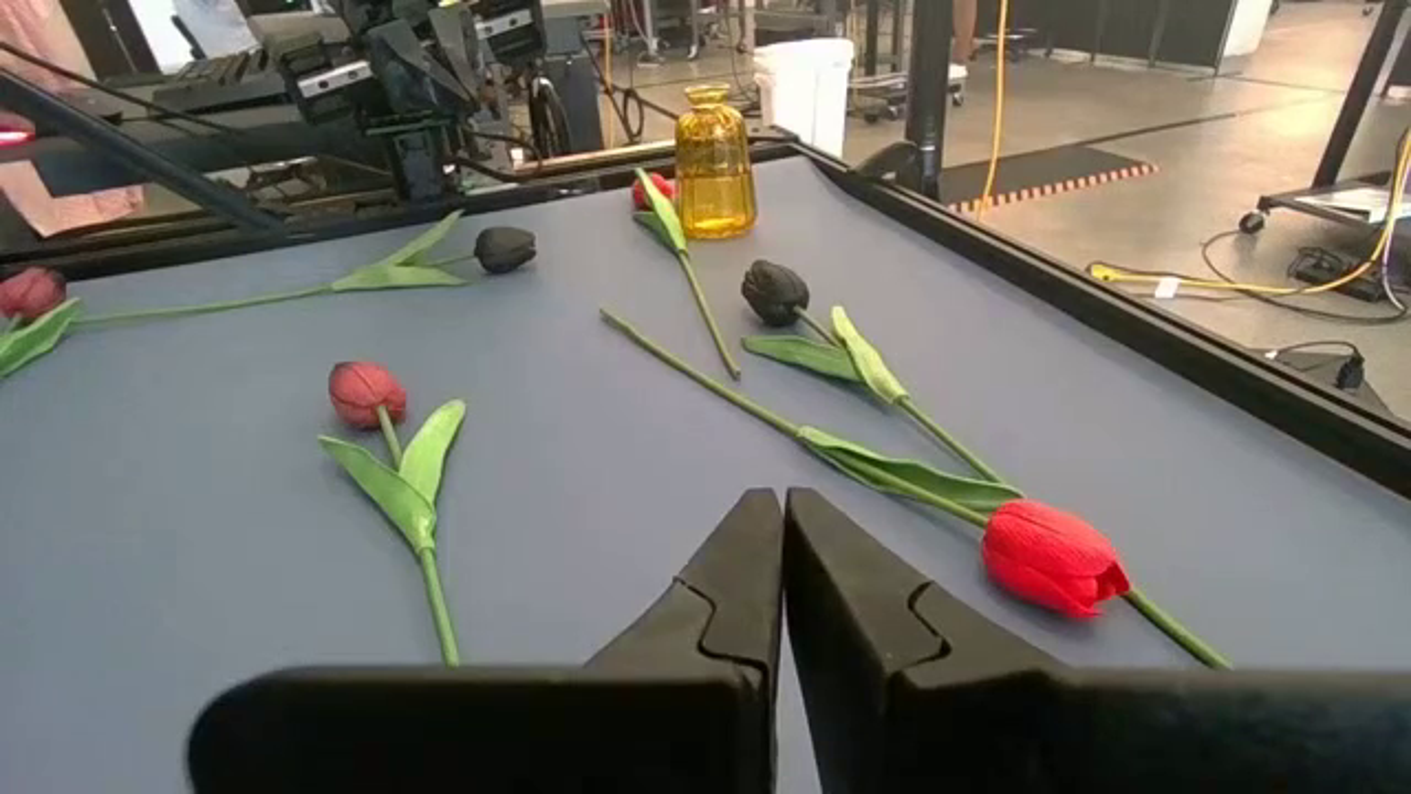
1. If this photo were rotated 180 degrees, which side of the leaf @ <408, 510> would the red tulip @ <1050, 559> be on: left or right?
left
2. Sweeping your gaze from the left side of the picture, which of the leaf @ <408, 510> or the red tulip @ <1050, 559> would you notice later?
the red tulip
